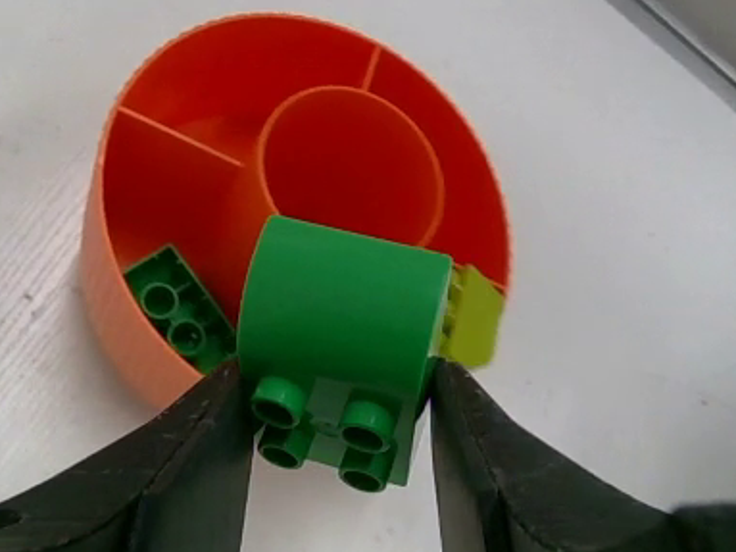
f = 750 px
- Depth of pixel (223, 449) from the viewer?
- about 11.6 centimetres
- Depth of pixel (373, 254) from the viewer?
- about 13.0 centimetres
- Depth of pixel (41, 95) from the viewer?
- about 32.2 centimetres
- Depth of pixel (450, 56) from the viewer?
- about 43.1 centimetres
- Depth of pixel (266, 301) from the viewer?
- about 12.8 centimetres
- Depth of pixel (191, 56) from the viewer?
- about 26.3 centimetres
